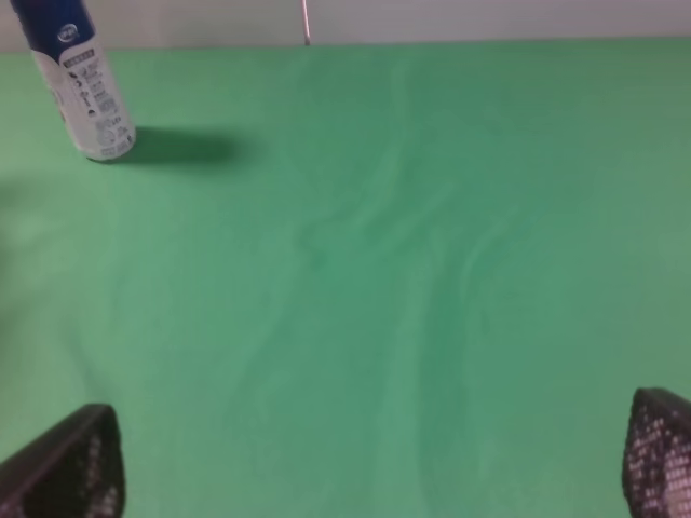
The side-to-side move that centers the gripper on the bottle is 20.0 centimetres to the left.
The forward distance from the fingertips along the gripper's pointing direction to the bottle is 39.3 centimetres.
